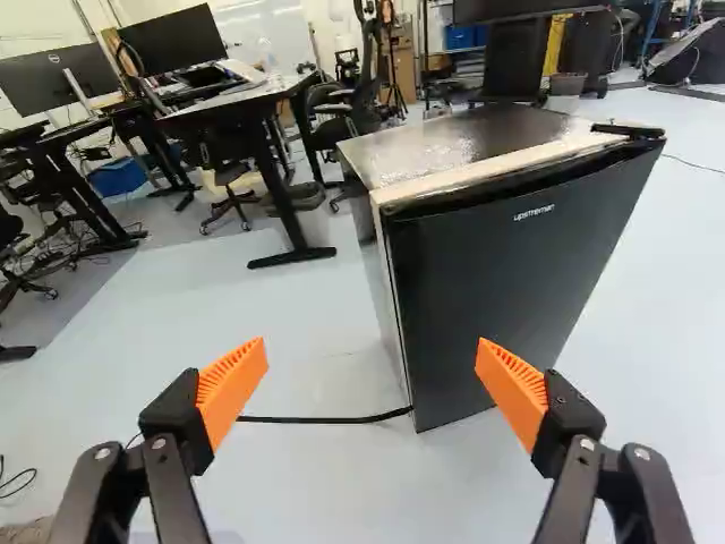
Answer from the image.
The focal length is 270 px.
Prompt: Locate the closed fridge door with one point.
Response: 504,278

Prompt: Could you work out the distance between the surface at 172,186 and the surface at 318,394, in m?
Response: 3.71

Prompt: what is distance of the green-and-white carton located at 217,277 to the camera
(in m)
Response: No green-and-white carton in this image

